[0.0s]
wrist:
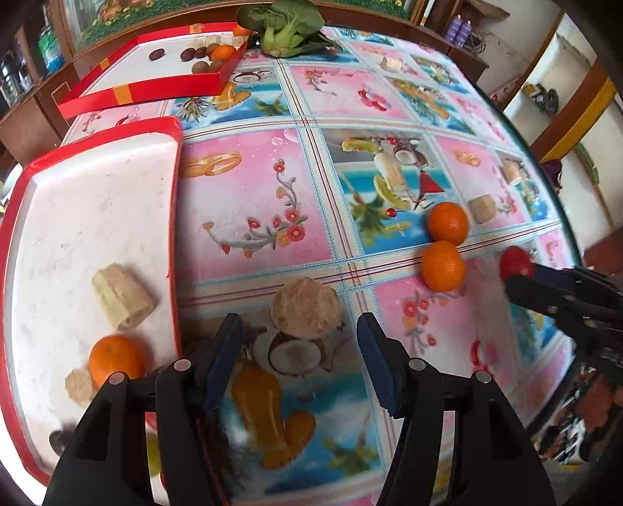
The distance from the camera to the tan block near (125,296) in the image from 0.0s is 10.3 centimeters.
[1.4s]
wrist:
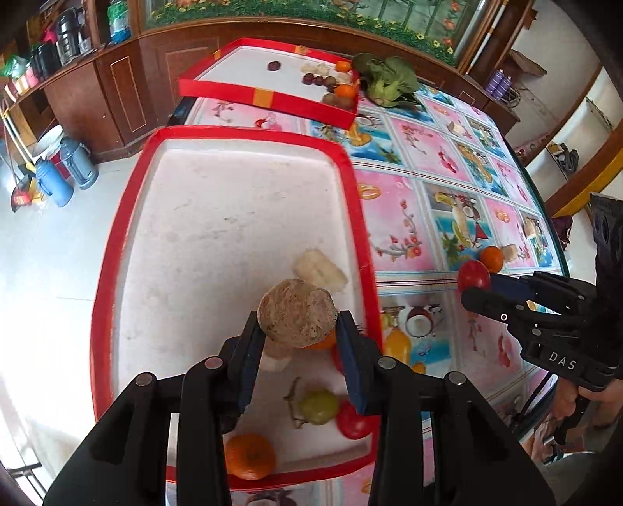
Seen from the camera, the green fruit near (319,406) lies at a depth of 13.7 centimeters.
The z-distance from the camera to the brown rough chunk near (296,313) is 10.4 centimeters.
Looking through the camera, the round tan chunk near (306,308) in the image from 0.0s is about 12.7 centimeters away.
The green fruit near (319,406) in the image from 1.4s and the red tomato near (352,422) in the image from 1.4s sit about 2.7 centimeters from each other.
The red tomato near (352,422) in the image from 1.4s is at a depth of 13.2 centimeters.
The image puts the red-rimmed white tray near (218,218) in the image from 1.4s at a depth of 19.8 centimeters.
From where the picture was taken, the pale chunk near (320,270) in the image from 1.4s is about 17.1 centimeters away.
